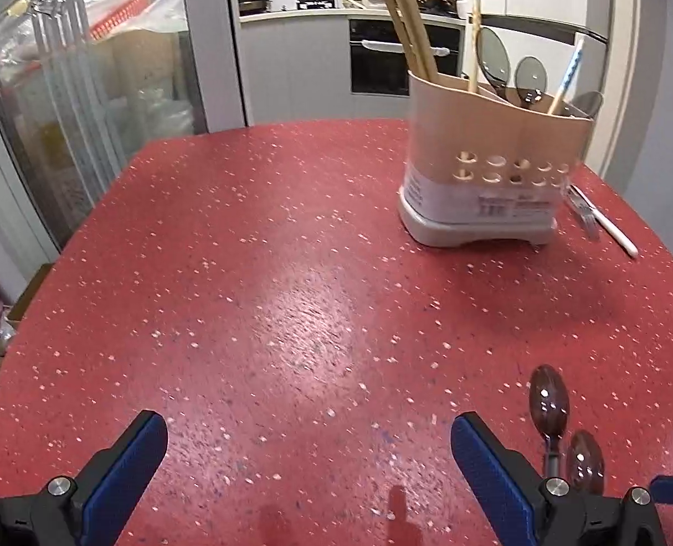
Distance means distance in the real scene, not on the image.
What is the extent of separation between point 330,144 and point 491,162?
266 mm

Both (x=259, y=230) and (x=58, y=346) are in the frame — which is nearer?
(x=58, y=346)

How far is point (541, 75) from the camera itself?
0.778ft

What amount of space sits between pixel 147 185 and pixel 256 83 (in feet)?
5.55

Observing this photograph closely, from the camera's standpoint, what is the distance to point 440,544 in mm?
119

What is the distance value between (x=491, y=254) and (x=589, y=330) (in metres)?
0.11

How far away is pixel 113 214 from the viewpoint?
13.42 inches

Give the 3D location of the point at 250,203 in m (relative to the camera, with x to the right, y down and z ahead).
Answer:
(-0.085, -0.071, 0.332)

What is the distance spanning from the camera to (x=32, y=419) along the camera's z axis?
0.15m

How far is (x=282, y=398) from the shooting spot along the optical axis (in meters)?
0.18

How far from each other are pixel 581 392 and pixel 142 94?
2.721ft

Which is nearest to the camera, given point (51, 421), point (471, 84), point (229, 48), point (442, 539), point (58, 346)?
point (442, 539)

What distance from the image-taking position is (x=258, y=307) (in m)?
0.23

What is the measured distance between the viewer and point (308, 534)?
4.92 inches

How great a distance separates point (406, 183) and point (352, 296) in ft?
0.38

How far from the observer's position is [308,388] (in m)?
0.18

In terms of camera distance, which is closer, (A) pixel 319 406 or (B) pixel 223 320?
(A) pixel 319 406

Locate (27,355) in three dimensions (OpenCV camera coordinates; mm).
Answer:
(-259, 60, 194)

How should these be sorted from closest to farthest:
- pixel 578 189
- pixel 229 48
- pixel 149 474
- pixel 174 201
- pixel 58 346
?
pixel 149 474 → pixel 58 346 → pixel 174 201 → pixel 578 189 → pixel 229 48

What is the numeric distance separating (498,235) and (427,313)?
109mm

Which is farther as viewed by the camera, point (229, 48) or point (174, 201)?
point (229, 48)

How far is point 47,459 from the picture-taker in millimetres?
134

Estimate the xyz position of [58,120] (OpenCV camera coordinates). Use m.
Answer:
(-0.582, -0.361, 0.502)
